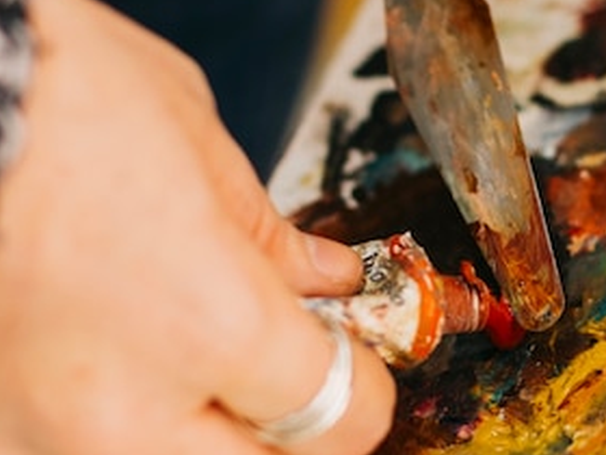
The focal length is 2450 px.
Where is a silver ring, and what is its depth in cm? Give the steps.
Position in the image: (319, 404)
Opposite edges: (280, 447), (349, 336)
Apparent span = √((349 − 280)² + (447 − 336)²) = 131 px
Real span ≈ 2.1 cm
Depth = focal length × real span / apparent span = 2450 × 2.1 / 131 = 39.3 cm
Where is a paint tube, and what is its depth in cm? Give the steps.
Position in the image: (414, 304)
Opposite edges: (308, 300), (514, 319)
Apparent span = √((514 − 308)² + (319 − 300)²) = 207 px
Real span ≈ 3.5 cm
Depth = focal length × real span / apparent span = 2450 × 3.5 / 207 = 41.4 cm
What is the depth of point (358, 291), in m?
0.419
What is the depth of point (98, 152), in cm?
37.2
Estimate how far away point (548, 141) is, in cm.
47.5
